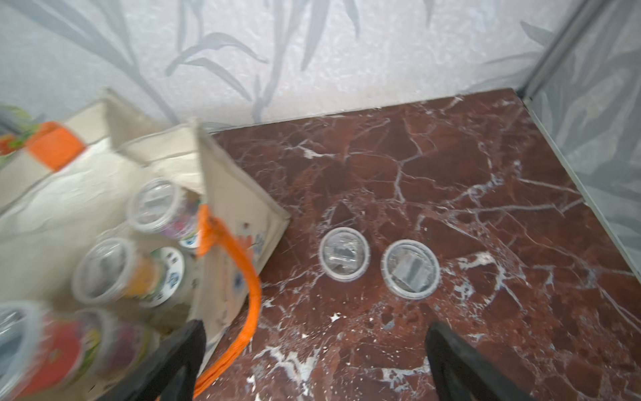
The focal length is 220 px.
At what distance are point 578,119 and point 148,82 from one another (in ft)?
2.770

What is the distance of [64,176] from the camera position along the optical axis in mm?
232

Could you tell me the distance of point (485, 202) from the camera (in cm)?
37.5

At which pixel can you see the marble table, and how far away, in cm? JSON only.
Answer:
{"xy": [468, 167], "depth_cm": 40.8}

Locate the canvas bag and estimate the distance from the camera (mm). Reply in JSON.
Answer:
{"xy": [235, 215], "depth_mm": 243}

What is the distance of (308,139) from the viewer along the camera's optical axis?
1.622ft

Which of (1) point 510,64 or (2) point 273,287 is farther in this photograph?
(1) point 510,64

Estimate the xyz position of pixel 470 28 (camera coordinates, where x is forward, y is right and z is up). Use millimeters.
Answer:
(407, 285, 293)

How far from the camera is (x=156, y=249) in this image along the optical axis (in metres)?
0.323

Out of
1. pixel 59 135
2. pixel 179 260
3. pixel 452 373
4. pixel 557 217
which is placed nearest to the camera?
pixel 452 373

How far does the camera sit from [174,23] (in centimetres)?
39.4

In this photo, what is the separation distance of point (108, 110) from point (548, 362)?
1.789 feet

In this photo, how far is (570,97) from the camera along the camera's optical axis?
421 mm

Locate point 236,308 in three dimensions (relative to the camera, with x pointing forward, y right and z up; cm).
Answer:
(23.8, -8.1, -10.5)

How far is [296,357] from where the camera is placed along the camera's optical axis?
1.039 feet

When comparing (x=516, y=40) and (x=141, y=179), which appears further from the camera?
(x=516, y=40)

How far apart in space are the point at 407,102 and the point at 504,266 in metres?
0.352

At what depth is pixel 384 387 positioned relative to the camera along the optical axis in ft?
0.945

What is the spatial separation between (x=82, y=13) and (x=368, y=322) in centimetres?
65.6
